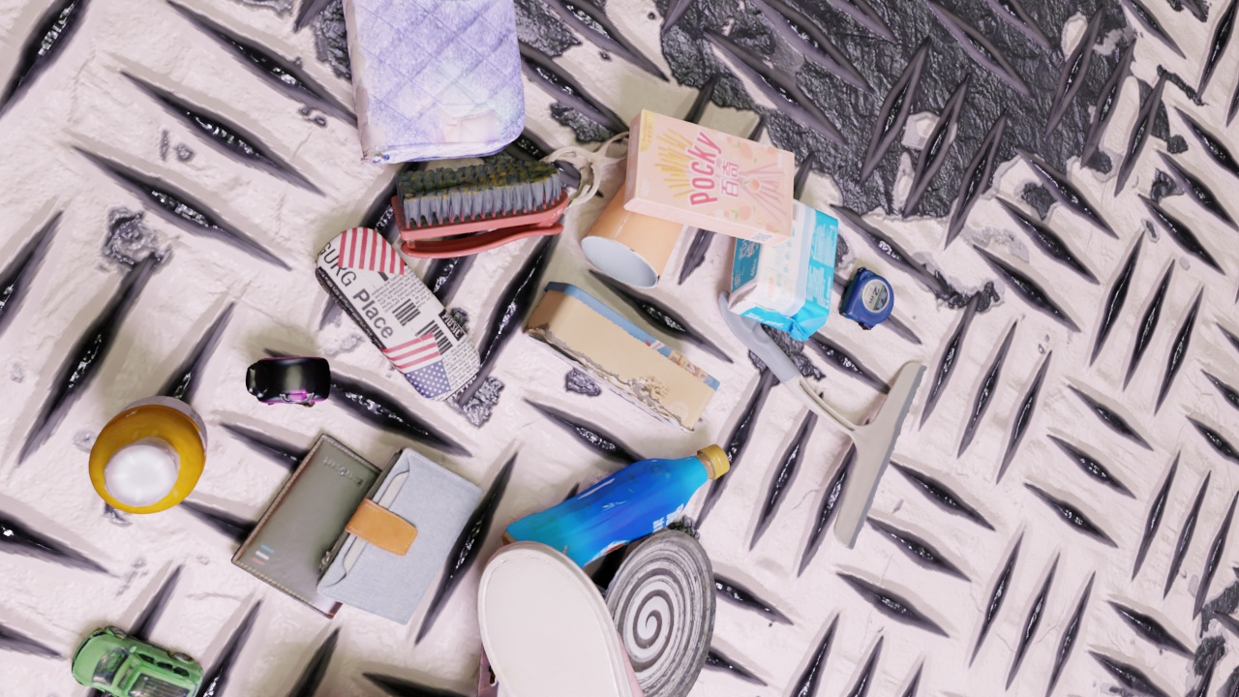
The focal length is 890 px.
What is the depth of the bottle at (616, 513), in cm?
80.1
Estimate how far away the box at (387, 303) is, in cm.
73.6
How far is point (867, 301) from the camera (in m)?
0.920
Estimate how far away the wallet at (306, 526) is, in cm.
72.3
